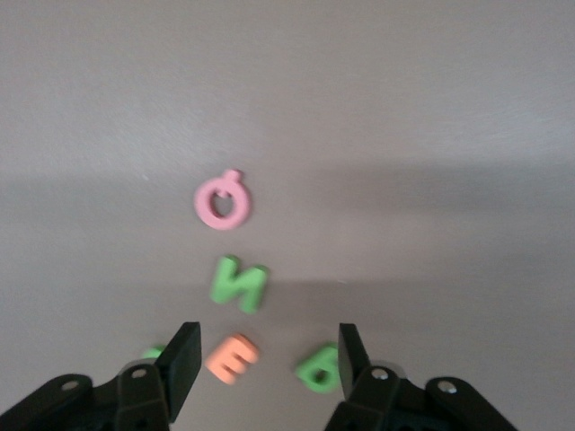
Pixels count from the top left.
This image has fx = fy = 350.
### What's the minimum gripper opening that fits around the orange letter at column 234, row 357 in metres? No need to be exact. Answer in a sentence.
The estimated width of the orange letter at column 234, row 357 is 0.03 m.

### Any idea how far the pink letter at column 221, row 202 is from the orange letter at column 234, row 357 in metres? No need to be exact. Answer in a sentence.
Going straight from the pink letter at column 221, row 202 to the orange letter at column 234, row 357 covers 0.11 m.

